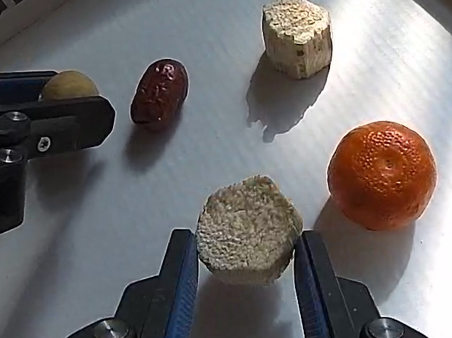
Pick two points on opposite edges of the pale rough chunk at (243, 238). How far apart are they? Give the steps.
True size ~ 3.1 cm
Edge pixels: (226, 282), (269, 178)
Apparent size = sqrt((269 - 226)**2 + (282 - 178)**2) = 113 px
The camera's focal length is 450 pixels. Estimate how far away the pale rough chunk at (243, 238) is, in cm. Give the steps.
Distance = focal length * true size / apparent size = 450 * 3.1 / 113 = 12.3 cm
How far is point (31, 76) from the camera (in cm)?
16.3
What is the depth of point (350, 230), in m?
0.142
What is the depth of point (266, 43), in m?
0.169
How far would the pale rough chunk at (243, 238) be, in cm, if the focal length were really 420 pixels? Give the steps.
Distance = focal length * true size / apparent size = 420 * 3.1 / 113 = 11.5 cm
